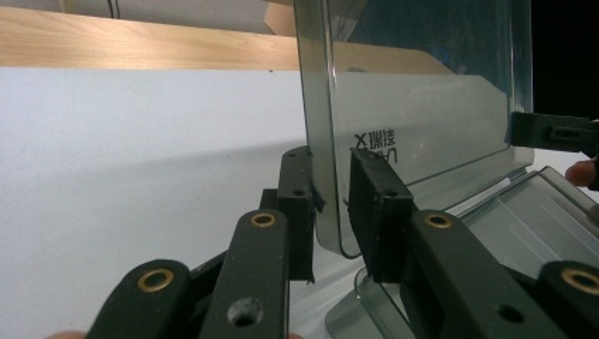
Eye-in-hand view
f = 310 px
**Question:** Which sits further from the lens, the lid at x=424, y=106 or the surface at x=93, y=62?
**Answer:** the surface at x=93, y=62

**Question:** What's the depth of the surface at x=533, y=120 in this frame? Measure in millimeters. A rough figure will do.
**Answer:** around 205 millimeters

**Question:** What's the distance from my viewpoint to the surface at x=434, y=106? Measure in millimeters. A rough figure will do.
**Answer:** around 181 millimeters

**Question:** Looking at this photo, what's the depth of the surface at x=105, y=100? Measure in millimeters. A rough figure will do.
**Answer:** around 156 millimeters

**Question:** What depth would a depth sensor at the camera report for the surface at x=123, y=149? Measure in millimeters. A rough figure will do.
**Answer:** around 140 millimeters

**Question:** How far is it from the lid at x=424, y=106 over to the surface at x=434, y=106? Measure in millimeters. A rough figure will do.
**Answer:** around 9 millimeters

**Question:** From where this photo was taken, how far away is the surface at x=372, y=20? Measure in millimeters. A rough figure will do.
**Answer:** around 152 millimeters

